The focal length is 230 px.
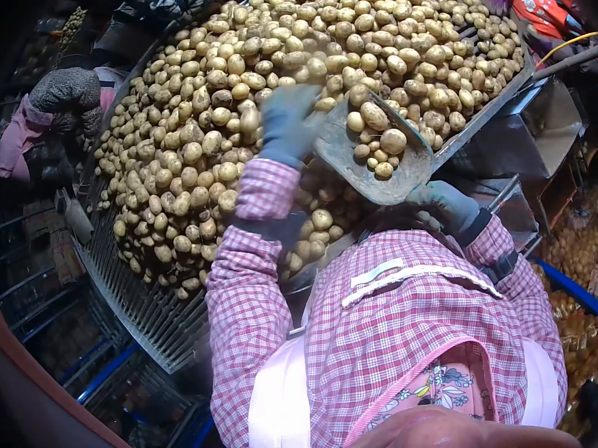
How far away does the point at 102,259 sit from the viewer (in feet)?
2.811

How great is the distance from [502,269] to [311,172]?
1.517 feet

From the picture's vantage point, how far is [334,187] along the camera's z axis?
1.723 ft

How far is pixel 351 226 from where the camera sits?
525 mm

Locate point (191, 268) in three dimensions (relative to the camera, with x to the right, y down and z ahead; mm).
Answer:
(-336, 133, 654)

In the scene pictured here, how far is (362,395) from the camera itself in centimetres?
13.8

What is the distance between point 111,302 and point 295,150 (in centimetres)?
129.4

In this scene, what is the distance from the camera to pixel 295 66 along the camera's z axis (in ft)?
1.502

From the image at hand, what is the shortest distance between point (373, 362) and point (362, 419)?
50mm

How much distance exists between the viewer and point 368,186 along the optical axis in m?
0.445

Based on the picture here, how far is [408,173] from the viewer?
0.429m

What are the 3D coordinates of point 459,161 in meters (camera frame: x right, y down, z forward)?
(0.907, -0.376, 1.044)

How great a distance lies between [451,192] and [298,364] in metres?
0.362

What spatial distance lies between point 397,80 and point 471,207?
1.211ft

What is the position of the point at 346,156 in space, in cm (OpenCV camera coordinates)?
(9.9, -14.2, 46.3)

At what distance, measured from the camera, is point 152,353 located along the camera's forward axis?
0.916 m

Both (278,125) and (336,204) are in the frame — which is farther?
(336,204)

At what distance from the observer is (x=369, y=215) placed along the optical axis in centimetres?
51.0

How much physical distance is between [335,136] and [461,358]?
449 millimetres
